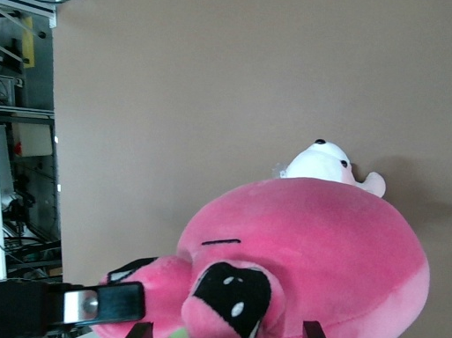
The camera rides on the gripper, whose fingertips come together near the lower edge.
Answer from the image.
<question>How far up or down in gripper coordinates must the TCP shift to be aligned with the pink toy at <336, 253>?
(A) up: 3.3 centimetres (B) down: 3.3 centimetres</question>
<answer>(A) up: 3.3 centimetres</answer>
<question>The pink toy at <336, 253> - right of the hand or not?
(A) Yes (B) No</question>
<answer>(A) Yes</answer>
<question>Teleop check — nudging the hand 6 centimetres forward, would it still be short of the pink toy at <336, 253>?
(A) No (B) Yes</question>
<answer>(A) No</answer>
